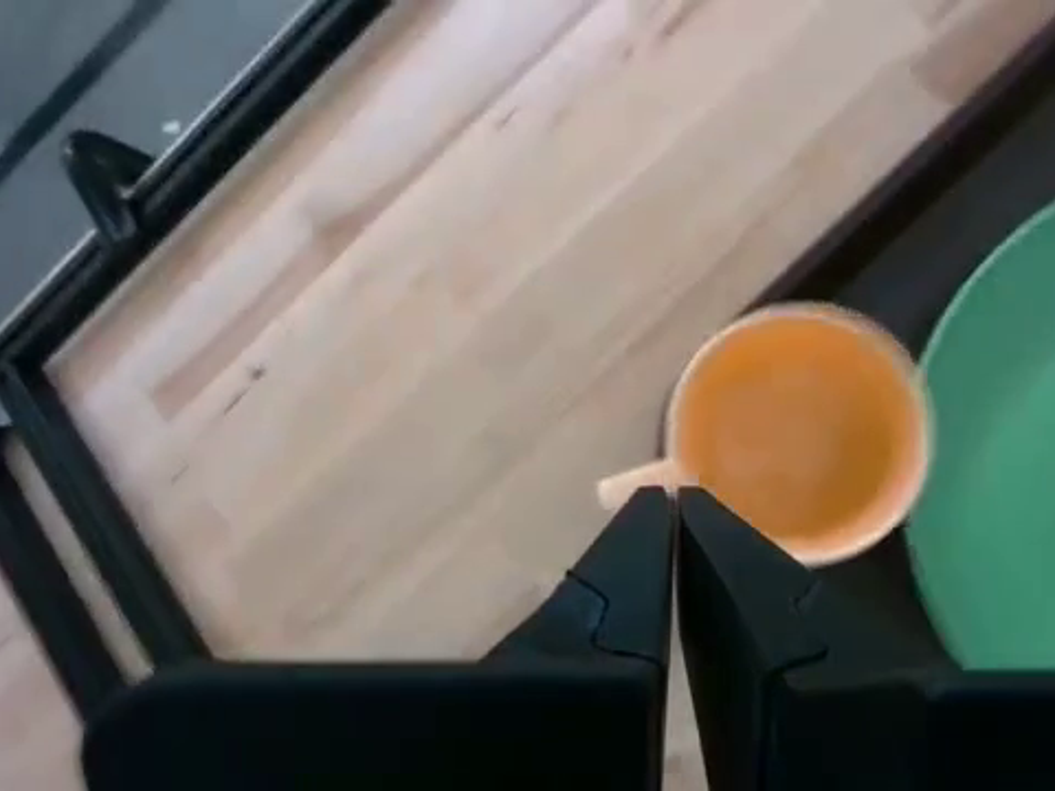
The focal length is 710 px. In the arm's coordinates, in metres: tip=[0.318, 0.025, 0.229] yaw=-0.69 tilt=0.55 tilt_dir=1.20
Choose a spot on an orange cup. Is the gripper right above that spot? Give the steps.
Orange cup: pixel (801, 429)
Spot straight below the gripper: (735, 526)
Gap right in the picture ≈ 0.027 m
Gap up in the picture ≈ 0.034 m
Picture right, in the arm's axes = (cos(yaw), sin(yaw)) = (cos(-0.69), sin(-0.69)) = (0.771, -0.637)
Picture up, in the arm's axes = (-sin(yaw), cos(yaw)) = (0.637, 0.771)
Move = gap right * picture right + gap up * picture up = 0.027 * (0.771, -0.637) + 0.034 * (0.637, 0.771) = (0.042, 0.009) m
New position = tip + move = (0.318, 0.025) + (0.042, 0.009) = (0.360, 0.034) m
Distance to move = sqrt(0.042^2 + 0.009^2) = 0.043 m
Lined up (within 0.02 m)? 0.043 >= 0.02, so no
